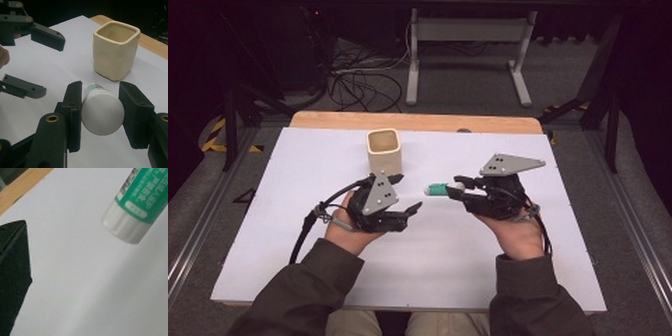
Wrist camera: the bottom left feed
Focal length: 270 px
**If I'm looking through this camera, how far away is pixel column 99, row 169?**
~446 millimeters

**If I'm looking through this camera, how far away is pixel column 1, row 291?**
~82 millimeters

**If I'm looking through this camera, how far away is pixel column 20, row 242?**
~99 millimeters

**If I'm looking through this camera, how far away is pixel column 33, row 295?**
~306 millimeters

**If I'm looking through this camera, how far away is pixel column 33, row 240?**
~373 millimeters

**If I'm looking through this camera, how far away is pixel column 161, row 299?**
~253 millimeters

